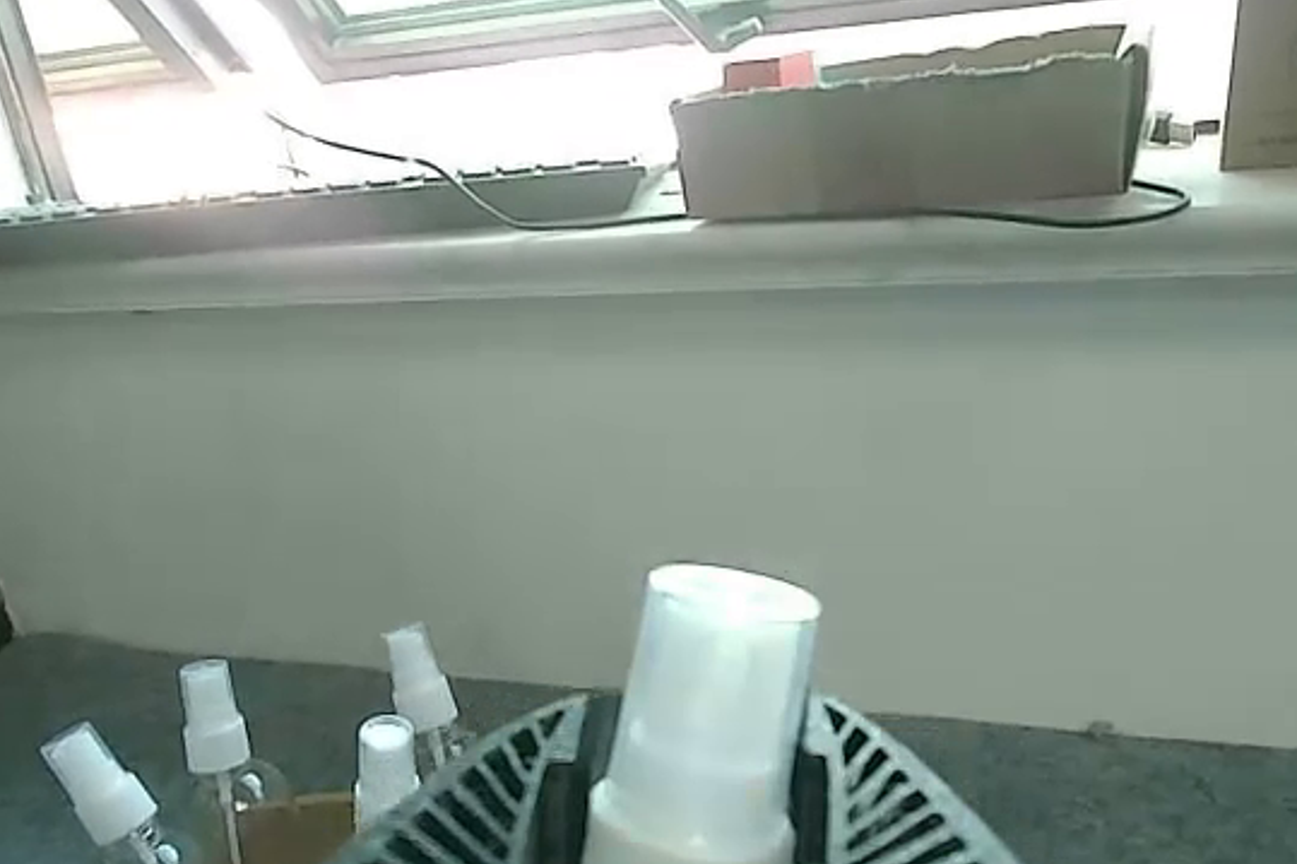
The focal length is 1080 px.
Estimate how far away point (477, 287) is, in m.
0.507
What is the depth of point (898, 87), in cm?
40.2
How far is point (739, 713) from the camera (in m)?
0.116
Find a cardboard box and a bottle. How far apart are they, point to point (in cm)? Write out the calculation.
Cardboard box: at (1019, 119), depth ≈ 39.0 cm
Bottle: at (239, 780), depth ≈ 43.6 cm
Gap in the image plane ≈ 38.8 cm
Depth gap = 43.6 - 39.0 = 4.6 cm
Total distance = √(gap in the image plane² + depth gap²) = √(38.8² + 4.6²) = 39.1 cm
